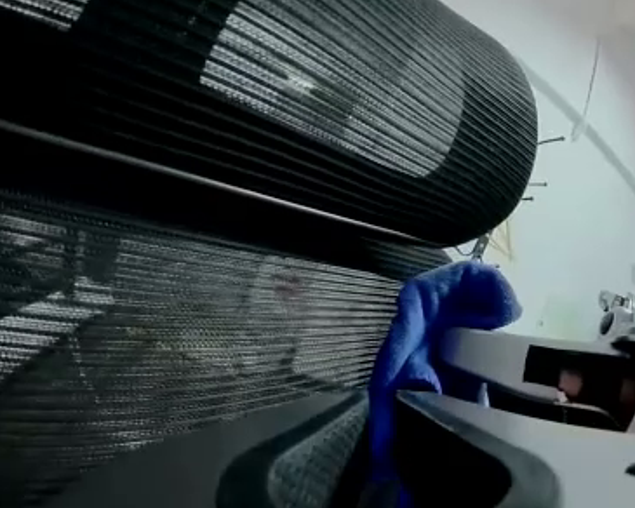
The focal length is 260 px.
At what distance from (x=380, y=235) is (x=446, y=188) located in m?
0.040

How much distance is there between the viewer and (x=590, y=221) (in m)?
1.128

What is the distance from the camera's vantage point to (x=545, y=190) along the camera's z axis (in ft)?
3.661

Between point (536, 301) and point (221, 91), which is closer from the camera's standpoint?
point (221, 91)

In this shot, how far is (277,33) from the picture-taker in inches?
3.17

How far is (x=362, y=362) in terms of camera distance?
173mm

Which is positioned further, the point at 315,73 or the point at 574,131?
the point at 574,131

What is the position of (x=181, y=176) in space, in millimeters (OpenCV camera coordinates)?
(-42, -23, 78)

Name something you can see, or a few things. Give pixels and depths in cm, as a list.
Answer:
- blue cloth (439, 320): 14.3 cm

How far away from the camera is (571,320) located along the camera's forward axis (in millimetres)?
1287

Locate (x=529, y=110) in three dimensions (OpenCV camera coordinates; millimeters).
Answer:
(109, -82, 103)

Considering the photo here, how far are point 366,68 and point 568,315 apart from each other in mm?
2139

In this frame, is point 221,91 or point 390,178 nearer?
point 221,91

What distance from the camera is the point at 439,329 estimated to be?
0.143 meters

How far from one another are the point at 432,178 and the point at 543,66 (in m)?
1.770

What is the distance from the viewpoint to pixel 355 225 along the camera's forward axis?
11.2 centimetres

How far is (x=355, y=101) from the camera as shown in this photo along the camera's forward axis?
0.098 metres

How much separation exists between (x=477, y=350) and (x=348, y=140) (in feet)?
0.424
